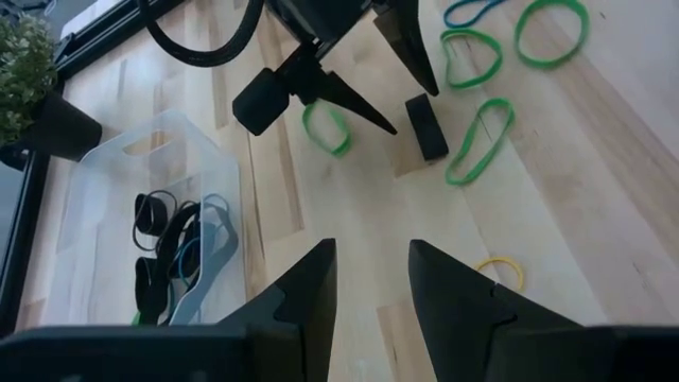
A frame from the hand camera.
Relative to my fingertips, how far to the side is the bin at (160, 212) (centimetres)? Format: JSON Positive means right. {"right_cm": -20.3}
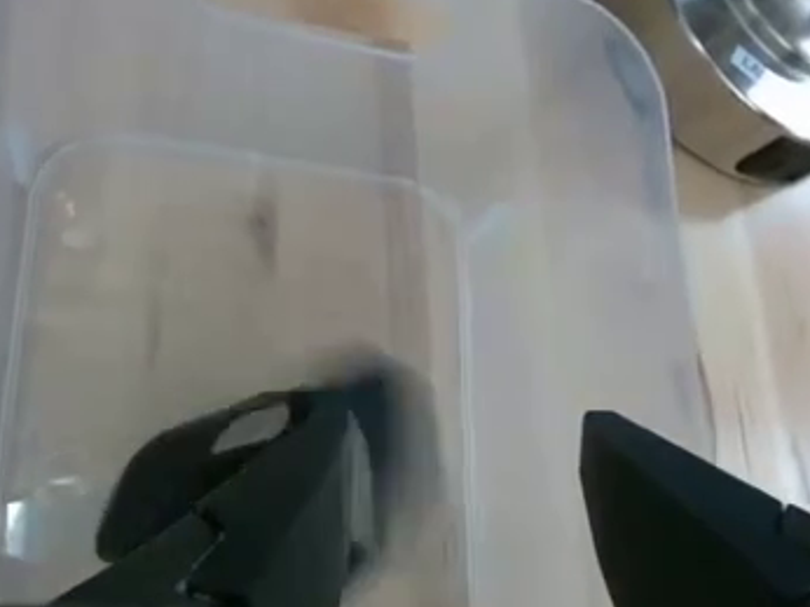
Relative to my fingertips, how far to the side is the bin at (254, 305) (centimetres)? Format: JSON Use signs: + is right. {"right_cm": -5.3}
